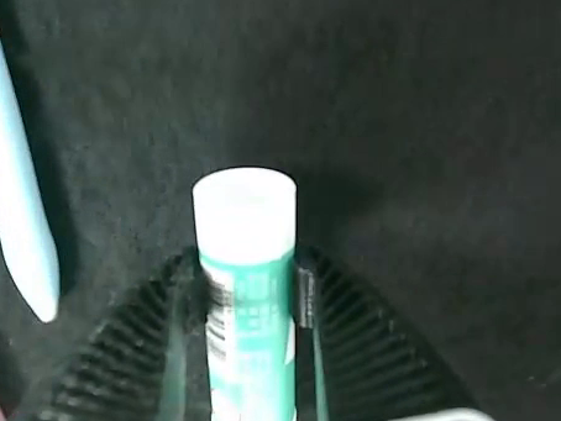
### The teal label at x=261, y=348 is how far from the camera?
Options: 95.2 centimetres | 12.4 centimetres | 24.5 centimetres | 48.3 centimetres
12.4 centimetres

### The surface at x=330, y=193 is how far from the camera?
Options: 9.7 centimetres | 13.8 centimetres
13.8 centimetres

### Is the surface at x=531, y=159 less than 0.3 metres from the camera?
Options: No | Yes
Yes

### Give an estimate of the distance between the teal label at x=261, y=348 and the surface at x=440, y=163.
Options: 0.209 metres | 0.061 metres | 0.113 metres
0.061 metres

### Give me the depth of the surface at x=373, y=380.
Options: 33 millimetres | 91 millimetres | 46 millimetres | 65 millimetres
91 millimetres

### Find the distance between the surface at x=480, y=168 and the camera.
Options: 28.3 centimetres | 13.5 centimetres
13.5 centimetres

